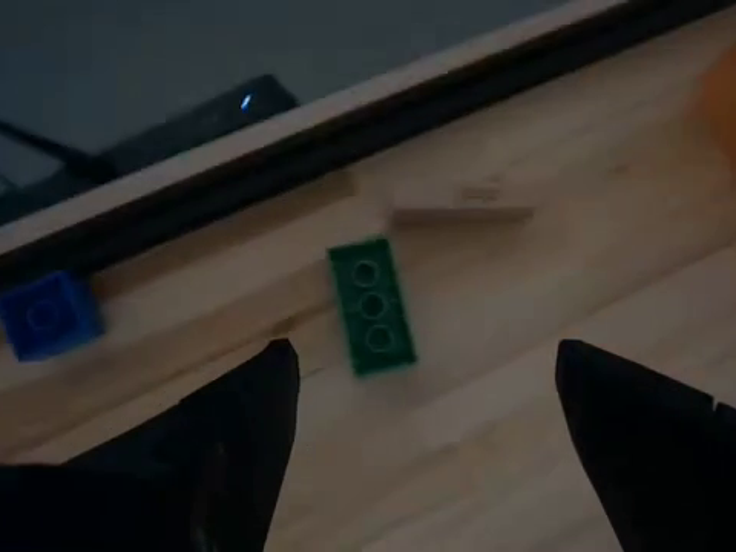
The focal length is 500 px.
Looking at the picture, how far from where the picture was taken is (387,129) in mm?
266

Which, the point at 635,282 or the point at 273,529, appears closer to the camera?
the point at 273,529

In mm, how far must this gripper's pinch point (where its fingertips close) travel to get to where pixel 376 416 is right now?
152

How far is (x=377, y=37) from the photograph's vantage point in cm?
28.4

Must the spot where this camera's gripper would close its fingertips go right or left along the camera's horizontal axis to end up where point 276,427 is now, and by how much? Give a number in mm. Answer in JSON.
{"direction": "left", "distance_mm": 31}

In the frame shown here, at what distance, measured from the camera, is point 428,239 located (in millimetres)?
269

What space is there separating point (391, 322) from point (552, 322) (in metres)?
0.09

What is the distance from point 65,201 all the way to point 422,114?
0.623 feet

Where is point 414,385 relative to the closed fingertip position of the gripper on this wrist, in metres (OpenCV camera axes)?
(0.009, 0.037, 0.147)

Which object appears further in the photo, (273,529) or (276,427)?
(273,529)

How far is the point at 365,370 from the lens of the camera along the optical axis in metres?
0.24

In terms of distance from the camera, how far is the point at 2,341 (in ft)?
0.82

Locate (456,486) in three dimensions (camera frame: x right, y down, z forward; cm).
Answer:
(4.5, 10.7, 24.8)

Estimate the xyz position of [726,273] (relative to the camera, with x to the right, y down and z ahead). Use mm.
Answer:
(207, -1, 275)

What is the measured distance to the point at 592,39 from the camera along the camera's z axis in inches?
11.13

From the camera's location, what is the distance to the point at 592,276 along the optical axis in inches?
10.67

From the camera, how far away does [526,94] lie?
288 millimetres

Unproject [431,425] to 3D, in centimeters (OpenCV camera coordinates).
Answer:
(3.3, 7.7, 25.3)

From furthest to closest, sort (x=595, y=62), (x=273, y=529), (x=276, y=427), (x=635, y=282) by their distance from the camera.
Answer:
(x=595, y=62), (x=635, y=282), (x=273, y=529), (x=276, y=427)

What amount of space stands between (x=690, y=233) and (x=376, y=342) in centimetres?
19.5

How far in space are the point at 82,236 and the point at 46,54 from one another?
0.11 meters

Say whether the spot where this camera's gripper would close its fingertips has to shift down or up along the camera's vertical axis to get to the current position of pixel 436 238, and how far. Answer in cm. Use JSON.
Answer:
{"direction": "up", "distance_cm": 4.0}

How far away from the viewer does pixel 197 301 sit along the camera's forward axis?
0.26m

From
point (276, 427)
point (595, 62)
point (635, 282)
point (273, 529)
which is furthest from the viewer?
point (595, 62)

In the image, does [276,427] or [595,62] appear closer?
[276,427]

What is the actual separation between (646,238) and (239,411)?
274 mm

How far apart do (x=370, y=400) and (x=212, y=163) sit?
0.475 feet
